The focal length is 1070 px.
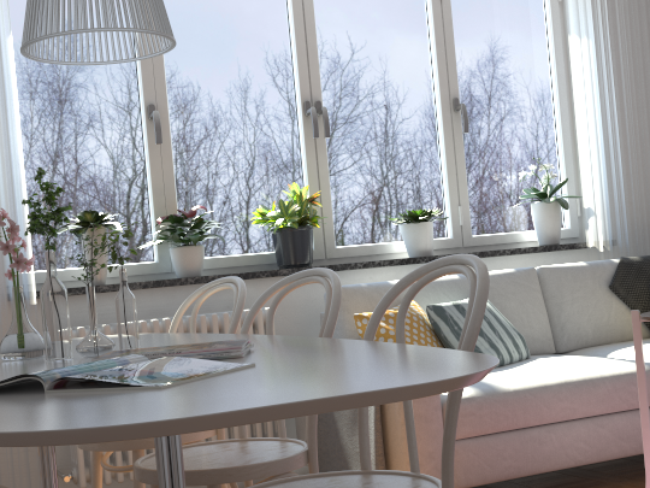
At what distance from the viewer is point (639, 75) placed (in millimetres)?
5526

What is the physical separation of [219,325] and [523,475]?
136 cm

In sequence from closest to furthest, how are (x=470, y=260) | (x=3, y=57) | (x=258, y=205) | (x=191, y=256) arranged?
(x=470, y=260)
(x=3, y=57)
(x=191, y=256)
(x=258, y=205)

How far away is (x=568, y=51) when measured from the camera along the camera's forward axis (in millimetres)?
5687

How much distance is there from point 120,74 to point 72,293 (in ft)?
3.44

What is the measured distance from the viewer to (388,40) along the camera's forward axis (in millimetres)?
5292

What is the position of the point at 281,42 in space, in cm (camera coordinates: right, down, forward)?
(-21, -95, 505)

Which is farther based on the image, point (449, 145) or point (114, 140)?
point (449, 145)

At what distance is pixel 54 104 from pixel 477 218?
7.12ft

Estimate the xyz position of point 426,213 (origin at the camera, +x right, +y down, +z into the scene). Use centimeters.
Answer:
(48, -14, 501)

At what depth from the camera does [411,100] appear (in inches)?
210

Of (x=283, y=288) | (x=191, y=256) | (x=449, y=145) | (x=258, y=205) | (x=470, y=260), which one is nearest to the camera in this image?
(x=470, y=260)

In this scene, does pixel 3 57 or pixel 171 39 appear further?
pixel 3 57

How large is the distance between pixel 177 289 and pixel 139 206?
1.51ft

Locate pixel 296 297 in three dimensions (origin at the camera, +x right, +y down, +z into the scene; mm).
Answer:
(-126, 235, 4726)

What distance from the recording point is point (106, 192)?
4.66 m

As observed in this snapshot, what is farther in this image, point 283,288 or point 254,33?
point 254,33

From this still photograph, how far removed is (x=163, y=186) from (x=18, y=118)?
765 mm

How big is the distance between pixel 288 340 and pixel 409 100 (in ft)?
10.7

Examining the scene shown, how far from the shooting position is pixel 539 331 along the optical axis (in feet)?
15.6

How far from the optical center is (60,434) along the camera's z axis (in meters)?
1.11

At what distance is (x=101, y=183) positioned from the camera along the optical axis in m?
4.65

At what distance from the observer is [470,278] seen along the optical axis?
6.31 feet
